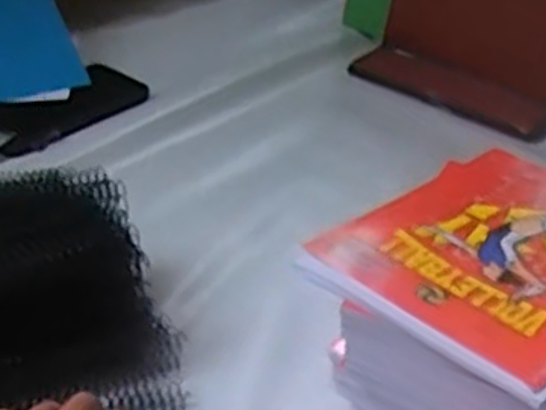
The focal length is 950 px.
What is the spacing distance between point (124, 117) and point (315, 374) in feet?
1.124

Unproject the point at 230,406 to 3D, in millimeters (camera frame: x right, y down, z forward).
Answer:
(-26, 122, 581)

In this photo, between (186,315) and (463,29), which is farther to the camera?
(463,29)

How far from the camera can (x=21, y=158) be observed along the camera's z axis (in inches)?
31.05

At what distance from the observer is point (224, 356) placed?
2.048ft

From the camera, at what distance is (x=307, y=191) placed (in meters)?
0.828

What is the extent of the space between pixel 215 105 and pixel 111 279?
324 millimetres

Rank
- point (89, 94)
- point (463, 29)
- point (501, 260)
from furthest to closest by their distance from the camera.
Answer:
point (463, 29)
point (89, 94)
point (501, 260)

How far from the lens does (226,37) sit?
1.019 m

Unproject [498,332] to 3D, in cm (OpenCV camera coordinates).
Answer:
(11.2, 6.3, 49.5)

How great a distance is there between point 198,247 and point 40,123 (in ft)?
0.663

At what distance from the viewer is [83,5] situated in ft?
3.406

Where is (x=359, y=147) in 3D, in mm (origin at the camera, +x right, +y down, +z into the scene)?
(78, -53, 887)

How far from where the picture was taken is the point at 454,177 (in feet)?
2.065

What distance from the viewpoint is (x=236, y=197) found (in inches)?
31.28

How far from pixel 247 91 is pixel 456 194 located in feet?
1.177

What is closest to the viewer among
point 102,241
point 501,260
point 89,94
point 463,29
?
point 501,260

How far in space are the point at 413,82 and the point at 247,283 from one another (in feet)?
1.140

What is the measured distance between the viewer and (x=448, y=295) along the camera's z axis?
51.5 cm

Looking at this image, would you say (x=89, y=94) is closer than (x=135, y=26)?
Yes

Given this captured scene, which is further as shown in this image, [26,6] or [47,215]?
[26,6]

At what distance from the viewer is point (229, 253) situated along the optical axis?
2.417ft

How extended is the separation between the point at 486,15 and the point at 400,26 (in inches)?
3.59
